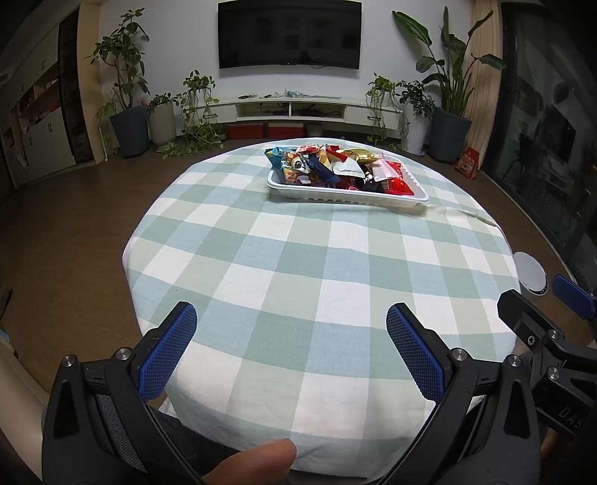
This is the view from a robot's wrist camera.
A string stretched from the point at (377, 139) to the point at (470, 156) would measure 39 in.
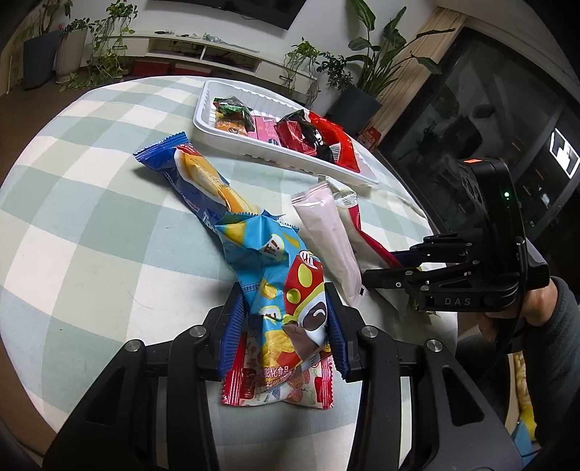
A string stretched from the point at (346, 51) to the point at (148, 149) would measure 95 in.
